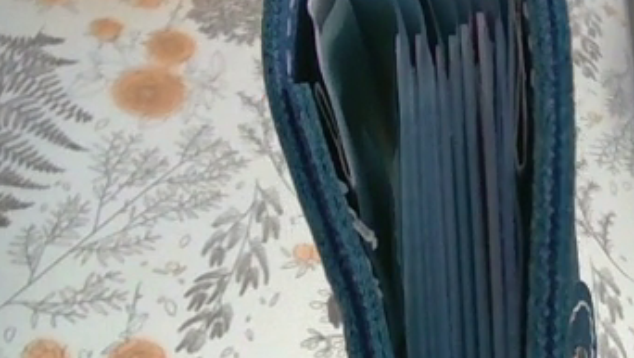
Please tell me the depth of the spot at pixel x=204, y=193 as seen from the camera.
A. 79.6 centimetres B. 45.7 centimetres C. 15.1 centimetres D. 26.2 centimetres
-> B
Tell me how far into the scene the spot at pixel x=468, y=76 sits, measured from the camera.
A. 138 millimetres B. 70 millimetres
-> B
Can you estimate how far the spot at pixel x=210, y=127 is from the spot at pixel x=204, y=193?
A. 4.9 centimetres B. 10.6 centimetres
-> A
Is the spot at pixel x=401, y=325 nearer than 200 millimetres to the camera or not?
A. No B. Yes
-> B
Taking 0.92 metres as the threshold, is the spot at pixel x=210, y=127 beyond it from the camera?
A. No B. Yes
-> A
